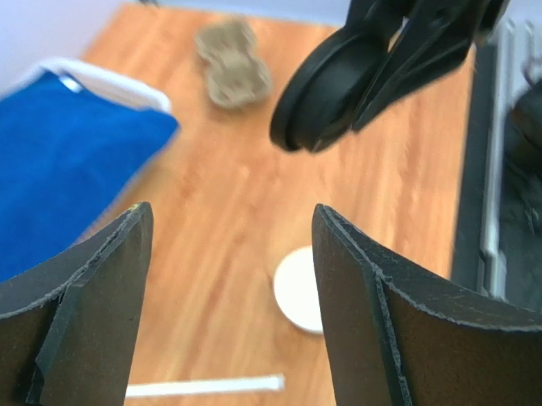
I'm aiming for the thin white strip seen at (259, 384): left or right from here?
Right
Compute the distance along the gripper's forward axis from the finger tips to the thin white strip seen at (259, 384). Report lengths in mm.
Around 48 millimeters
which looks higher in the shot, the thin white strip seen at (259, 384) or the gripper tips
The gripper tips
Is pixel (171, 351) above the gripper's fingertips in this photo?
No
